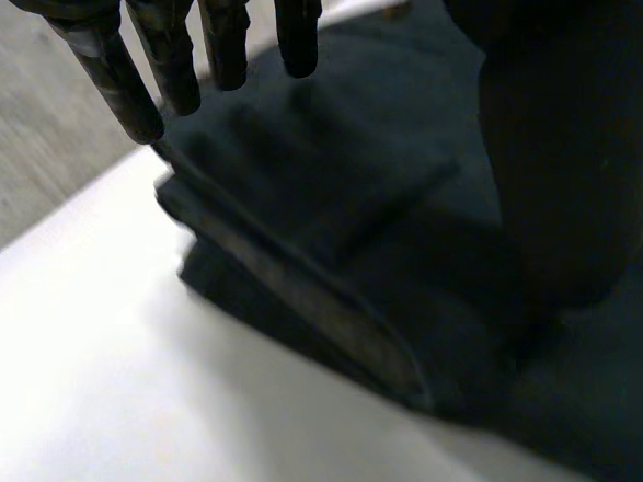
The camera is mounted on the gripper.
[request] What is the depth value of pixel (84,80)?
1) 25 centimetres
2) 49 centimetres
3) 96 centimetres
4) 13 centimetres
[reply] 2
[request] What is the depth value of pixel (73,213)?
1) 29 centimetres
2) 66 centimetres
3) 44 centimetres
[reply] 3
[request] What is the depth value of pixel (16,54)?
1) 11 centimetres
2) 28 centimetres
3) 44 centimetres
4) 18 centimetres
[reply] 3
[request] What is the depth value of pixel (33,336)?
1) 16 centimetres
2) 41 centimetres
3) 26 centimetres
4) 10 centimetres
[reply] 3
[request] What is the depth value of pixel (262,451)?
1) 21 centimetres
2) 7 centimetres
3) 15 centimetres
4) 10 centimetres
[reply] 3
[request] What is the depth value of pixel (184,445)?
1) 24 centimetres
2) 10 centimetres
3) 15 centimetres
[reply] 3
